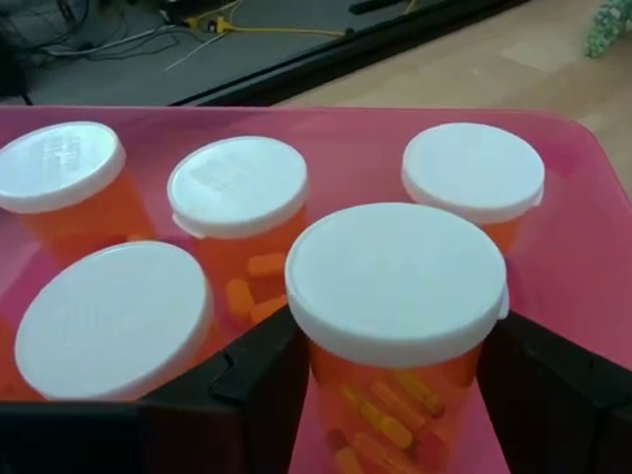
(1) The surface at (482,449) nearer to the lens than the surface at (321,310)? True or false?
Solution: false
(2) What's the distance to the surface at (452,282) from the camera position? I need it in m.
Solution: 0.080m
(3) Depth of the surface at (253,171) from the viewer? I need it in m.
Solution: 0.137m
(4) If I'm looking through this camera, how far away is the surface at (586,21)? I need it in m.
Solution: 0.360m
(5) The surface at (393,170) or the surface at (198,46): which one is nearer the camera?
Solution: the surface at (393,170)
